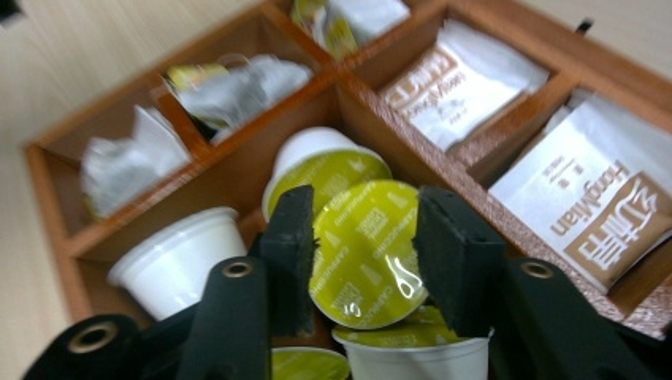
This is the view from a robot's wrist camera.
the green foil lid located at (365, 257) further from lens than pixel (145, 220)
Yes or no? No.
Of pixel (477, 345) and pixel (563, 182), which lies nearer to the camera? Pixel (477, 345) is closer.
Quick check: how far is the green foil lid located at (365, 257) from pixel (563, 182)? It comes to 0.072 meters.
Which would the camera see as farther away: pixel (64, 290) or pixel (121, 89)? Looks like pixel (121, 89).
How far off is pixel (365, 100) from whoever took this picture? 0.132 meters, roughly.
How far are pixel (477, 345) and pixel (121, 89) from each other? Estimated: 0.173 meters.
i need the depth for pixel (639, 246) Maybe 0.107 meters.
